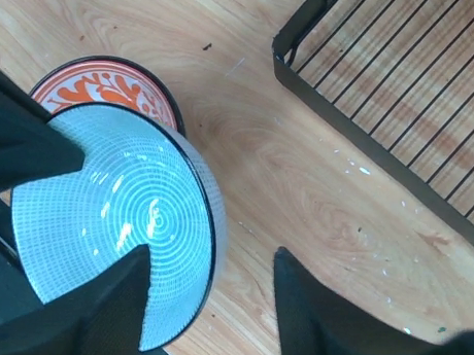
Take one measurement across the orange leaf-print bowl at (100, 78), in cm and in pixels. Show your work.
Real size ≈ 9.2 cm
Edges: (44, 78), (173, 100)
Size in pixels = √((173 - 44)² + (100 - 78)²) = 131 px
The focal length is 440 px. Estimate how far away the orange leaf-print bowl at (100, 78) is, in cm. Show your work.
Distance = focal length · real size / size in pixels = 440 · 9.2 / 131 = 30.9 cm
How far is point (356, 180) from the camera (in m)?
0.34
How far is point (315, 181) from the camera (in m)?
0.35
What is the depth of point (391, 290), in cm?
33.6
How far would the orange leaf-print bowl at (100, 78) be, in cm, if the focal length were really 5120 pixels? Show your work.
Distance = focal length · real size / size in pixels = 5120 · 9.2 / 131 = 359.6 cm
